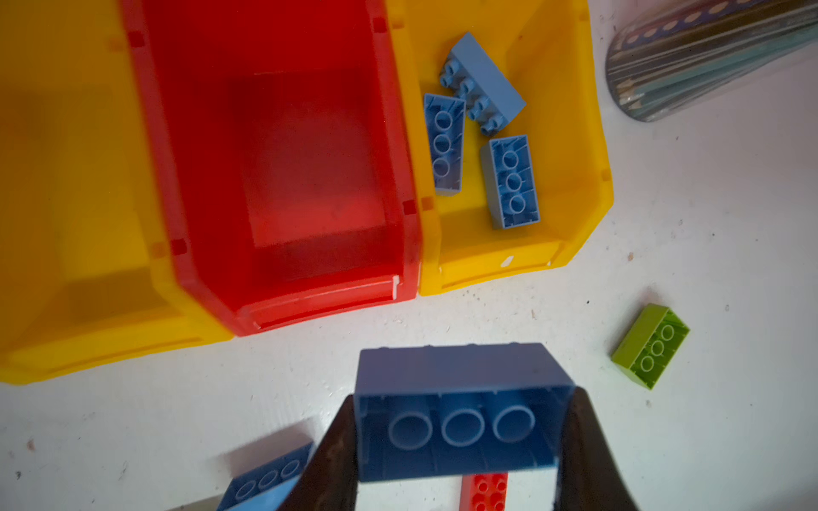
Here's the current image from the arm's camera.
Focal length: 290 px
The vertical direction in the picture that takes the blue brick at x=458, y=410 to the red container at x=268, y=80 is up.
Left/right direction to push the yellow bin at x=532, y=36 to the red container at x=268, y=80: left.
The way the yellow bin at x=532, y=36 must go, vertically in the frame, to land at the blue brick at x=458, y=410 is down.
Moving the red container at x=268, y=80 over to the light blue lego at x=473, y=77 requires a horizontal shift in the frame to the right.
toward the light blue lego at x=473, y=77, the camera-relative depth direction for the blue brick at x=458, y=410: farther
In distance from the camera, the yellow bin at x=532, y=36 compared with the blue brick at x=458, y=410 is farther.
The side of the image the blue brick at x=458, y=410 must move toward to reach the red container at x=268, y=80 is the left.
